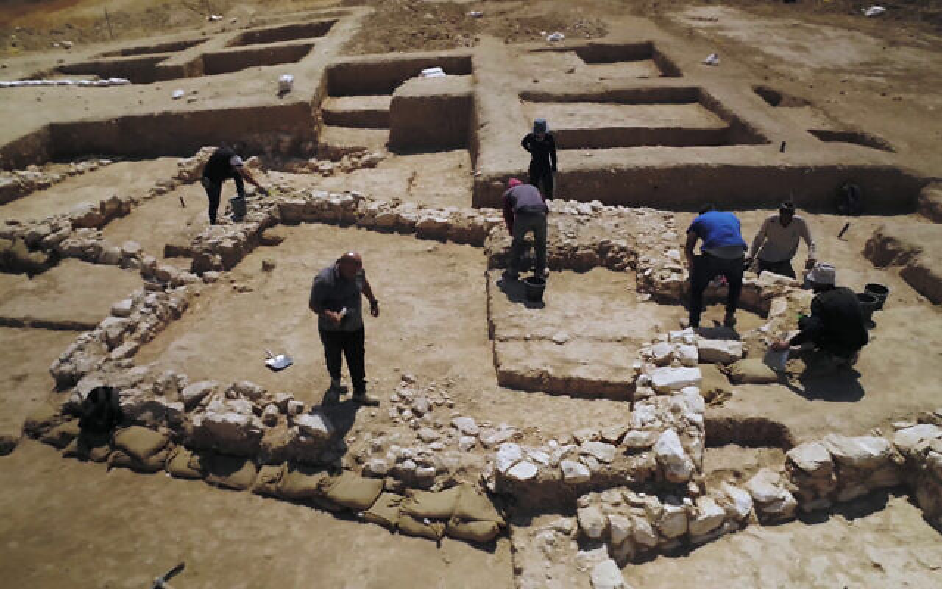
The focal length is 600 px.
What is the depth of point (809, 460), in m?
4.691
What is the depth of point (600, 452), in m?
4.918
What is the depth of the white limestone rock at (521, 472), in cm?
485.9
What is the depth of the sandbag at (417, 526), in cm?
490.2
